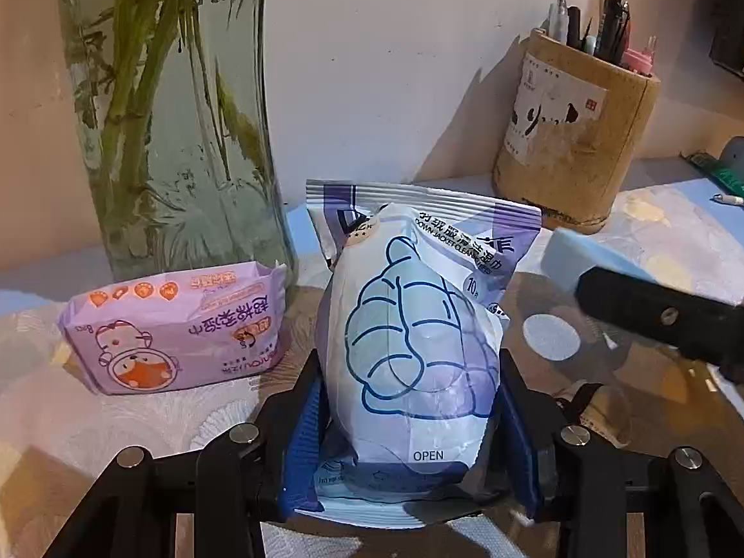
Sliding the blue line drawing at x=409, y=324 away from the lilac snack packet at x=176, y=330? Push it right or left, as the camera sees it?
=> right
In a horizontally flipped copy of this photo, which side would the lilac snack packet at x=176, y=330 be on compared with the blue line drawing, left or right?
=> right
